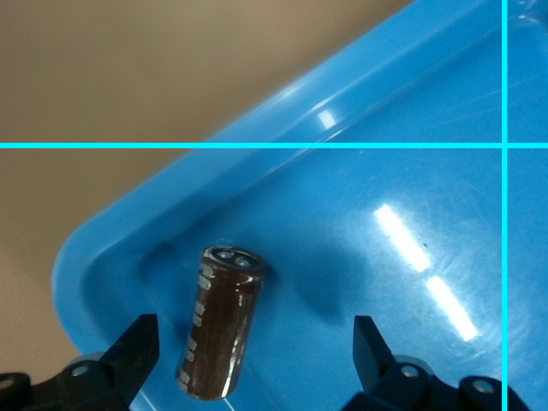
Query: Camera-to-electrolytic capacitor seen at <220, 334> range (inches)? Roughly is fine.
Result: Roughly 5 inches
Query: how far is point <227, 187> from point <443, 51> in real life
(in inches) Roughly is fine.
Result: Roughly 4 inches
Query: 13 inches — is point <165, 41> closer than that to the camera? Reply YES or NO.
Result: YES
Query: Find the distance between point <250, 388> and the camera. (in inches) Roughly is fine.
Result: Roughly 7 inches
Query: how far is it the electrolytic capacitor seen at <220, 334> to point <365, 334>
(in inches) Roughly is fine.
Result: Roughly 2 inches
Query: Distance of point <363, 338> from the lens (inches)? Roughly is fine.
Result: Roughly 5 inches
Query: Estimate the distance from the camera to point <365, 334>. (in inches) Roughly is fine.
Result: Roughly 5 inches
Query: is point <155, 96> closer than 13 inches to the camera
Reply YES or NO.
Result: YES
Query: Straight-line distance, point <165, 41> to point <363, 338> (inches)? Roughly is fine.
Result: Roughly 6 inches
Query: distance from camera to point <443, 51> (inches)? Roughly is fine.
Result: Roughly 5 inches
